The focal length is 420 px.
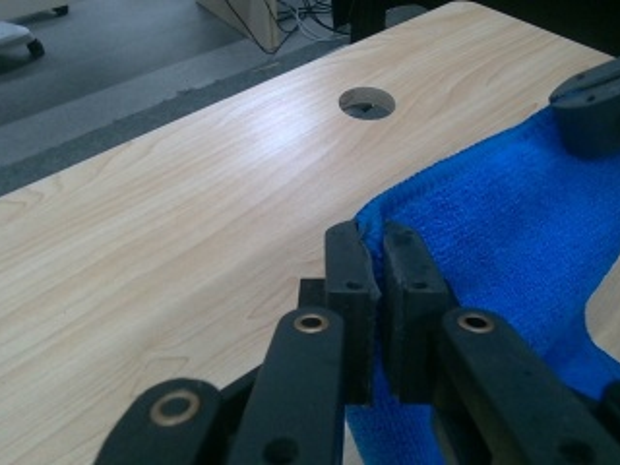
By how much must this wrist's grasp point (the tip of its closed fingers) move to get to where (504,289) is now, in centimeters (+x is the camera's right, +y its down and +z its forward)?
(4.0, 0.8, 0.1)

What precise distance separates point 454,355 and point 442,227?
1.79 inches

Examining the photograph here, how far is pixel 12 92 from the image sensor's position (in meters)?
1.407

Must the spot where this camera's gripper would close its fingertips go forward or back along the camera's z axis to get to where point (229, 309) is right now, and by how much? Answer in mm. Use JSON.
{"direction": "forward", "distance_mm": 126}

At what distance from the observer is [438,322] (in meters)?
0.074

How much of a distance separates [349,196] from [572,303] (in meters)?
0.179

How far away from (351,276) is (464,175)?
0.048 metres

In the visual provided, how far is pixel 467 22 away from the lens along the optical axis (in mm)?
461

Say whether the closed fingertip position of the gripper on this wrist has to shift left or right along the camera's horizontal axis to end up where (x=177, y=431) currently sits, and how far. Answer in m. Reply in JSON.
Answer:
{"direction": "left", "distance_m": 0.031}

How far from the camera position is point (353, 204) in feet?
0.946

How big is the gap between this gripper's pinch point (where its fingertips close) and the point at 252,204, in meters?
0.186

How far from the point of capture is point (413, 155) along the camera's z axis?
318 millimetres

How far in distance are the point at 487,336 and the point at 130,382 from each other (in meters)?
0.199

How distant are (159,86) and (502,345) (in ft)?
5.078

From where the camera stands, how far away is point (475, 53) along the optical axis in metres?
0.418

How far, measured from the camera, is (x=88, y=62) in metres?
1.515

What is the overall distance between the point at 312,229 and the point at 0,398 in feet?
0.608

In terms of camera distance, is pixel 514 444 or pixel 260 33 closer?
pixel 514 444

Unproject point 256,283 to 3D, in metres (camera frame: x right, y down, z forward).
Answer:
(-0.031, 0.030, 0.249)

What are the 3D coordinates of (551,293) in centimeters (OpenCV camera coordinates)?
(7.2, 1.8, 12.2)

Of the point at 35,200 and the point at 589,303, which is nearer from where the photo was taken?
the point at 589,303

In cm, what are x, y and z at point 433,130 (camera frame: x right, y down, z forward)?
(10.0, -8.3, 33.9)

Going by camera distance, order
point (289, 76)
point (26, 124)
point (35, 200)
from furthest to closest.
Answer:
point (26, 124)
point (289, 76)
point (35, 200)

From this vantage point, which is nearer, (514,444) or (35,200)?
(514,444)

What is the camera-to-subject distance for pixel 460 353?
60 mm

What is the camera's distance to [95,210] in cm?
28.8

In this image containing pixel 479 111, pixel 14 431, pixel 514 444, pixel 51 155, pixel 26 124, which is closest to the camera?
pixel 514 444
